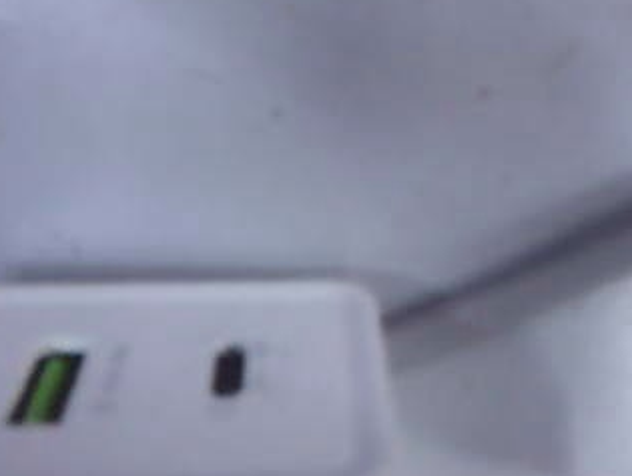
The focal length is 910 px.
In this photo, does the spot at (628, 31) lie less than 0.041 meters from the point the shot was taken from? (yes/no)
no
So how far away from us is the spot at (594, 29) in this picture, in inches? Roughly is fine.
roughly 4 inches
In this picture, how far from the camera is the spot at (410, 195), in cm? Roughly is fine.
roughly 10 centimeters
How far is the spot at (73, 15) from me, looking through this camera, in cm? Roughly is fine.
roughly 9 centimeters
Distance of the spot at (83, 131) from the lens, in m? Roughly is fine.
roughly 0.10 meters
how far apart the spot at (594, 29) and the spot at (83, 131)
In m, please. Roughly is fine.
roughly 0.05 meters
